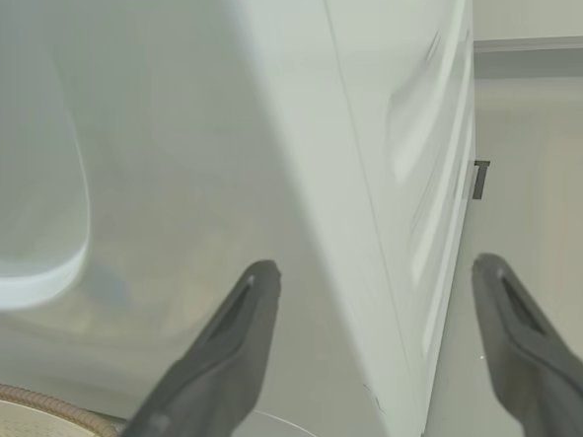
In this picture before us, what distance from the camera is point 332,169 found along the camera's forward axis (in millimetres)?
198

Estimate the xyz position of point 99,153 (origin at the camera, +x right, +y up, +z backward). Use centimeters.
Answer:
(-7.1, 2.4, -19.9)

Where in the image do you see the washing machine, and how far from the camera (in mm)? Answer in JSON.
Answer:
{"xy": [221, 102], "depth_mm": 159}

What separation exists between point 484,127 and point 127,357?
2.053 ft

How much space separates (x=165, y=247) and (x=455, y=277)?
41.1 centimetres

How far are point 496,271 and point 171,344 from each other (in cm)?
25.8

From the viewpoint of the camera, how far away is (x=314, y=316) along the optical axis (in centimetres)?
23.3

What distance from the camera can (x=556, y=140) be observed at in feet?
2.239

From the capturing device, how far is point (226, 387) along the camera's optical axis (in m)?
0.081

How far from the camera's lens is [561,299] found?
493mm

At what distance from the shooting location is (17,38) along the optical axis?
0.201 metres

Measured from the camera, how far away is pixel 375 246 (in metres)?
0.254

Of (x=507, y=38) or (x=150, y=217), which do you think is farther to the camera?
(x=507, y=38)

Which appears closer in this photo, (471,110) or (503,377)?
(503,377)

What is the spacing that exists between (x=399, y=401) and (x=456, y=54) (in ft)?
1.026

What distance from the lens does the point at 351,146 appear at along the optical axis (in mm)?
215

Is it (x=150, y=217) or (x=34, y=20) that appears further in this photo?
(x=150, y=217)

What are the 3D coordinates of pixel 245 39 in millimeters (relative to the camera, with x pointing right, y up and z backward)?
(-12, 50, -143)
